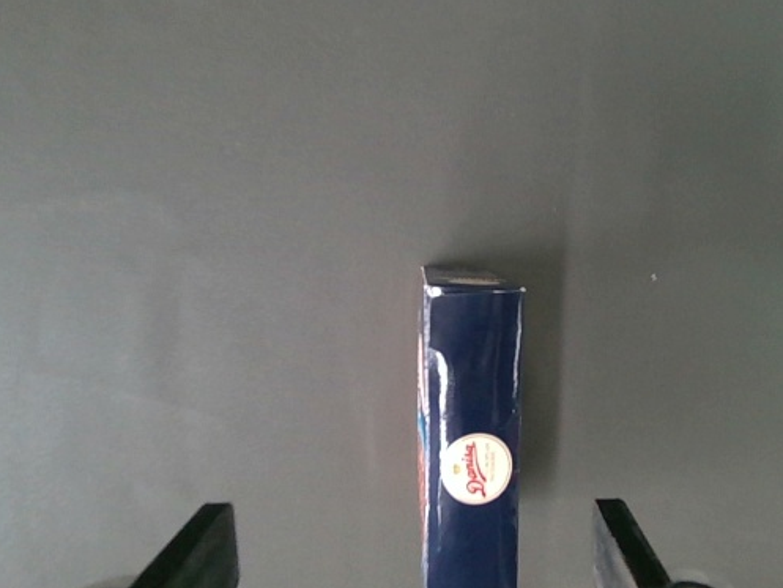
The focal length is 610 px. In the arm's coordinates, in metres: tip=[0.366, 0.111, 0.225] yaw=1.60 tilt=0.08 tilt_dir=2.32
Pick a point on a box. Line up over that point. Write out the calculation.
Box: at (471, 311)
Where the gripper would land: (411, 348)
Offset right in the image ≈ 0.026 m
Offset up in the image ≈ 0.039 m
Image right, in the arm's axes = (cos(yaw), sin(yaw)) = (cos(1.60), sin(1.60)) = (-0.029, 1.000)
Image up, in the arm's axes = (-sin(yaw), cos(yaw)) = (-1.000, -0.029)
Move = offset right * image right + offset up * image up = 0.026 * (-0.029, 1.000) + 0.039 * (-1.000, -0.029) = (-0.040, 0.025) m
New position = tip + move = (0.366, 0.111) + (-0.040, 0.025) = (0.326, 0.136) m
Distance to move = sqrt((-0.040)^2 + 0.025^2) = 0.047 m
Lined up before moving (within 0.02 m)? 0.047 >= 0.02, so no
